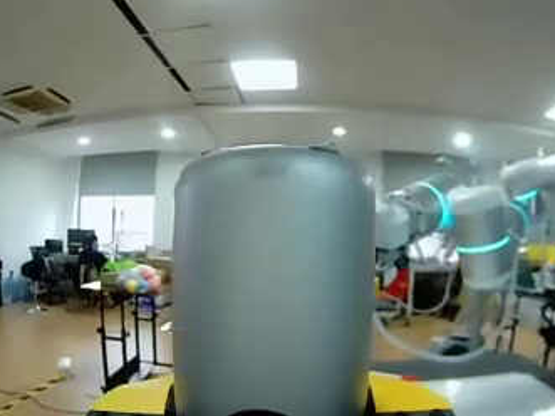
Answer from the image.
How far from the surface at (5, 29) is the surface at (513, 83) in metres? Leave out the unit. 4.63
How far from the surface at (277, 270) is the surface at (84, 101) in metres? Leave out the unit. 4.36
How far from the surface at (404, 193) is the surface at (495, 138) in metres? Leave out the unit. 4.68
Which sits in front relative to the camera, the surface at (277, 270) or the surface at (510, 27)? surface at (277, 270)
